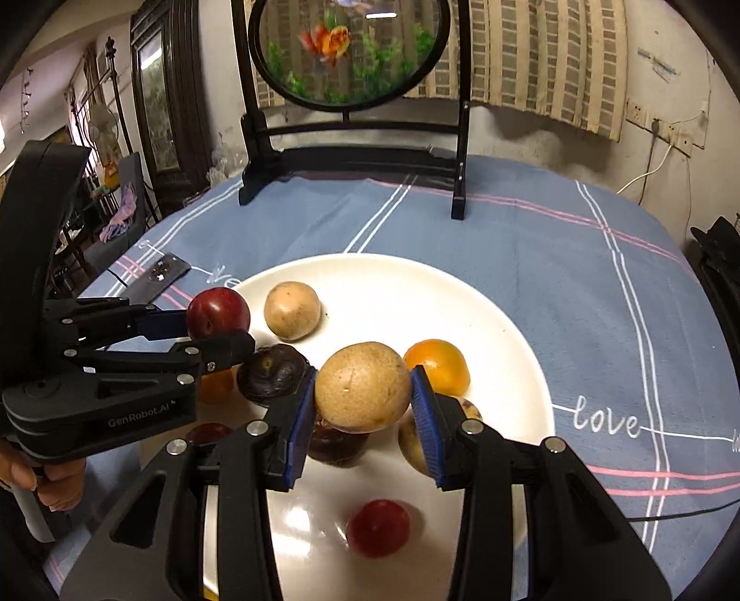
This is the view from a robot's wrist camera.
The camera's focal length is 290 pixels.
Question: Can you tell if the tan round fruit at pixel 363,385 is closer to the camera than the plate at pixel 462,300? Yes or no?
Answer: Yes

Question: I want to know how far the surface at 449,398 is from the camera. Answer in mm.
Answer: 92

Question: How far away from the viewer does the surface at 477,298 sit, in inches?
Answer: 7.3

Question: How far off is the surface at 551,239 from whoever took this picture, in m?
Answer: 0.277

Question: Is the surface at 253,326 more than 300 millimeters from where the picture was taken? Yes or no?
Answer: No

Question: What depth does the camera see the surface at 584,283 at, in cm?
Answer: 22.3

